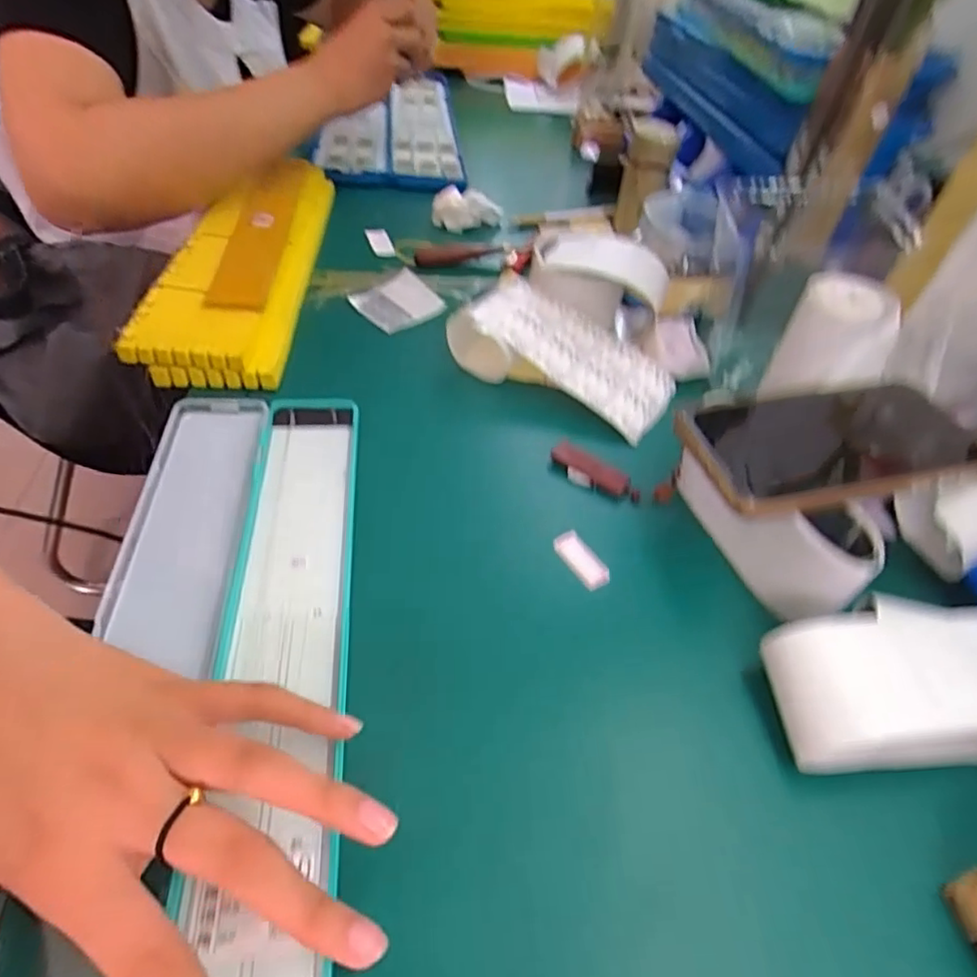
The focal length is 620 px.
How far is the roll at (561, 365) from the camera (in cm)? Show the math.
Edge pixels: (463, 307), (656, 422)
Real size ≈ 16.4 cm
Apparent size = √((656 − 463)² + (422 − 307)²) = 225 px
Distance from the camera = focal length × real size ÷ apparent size = 620 × 16.4 ÷ 225 = 45.2 cm
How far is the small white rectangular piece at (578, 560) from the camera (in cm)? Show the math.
Edge pixels: (559, 535), (604, 586)
Real size ≈ 3.7 cm
Apparent size = √((604 − 559)² + (586 − 535)²) = 68 px
Distance from the camera = focal length × real size ÷ apparent size = 620 × 3.7 ÷ 68 = 33.7 cm
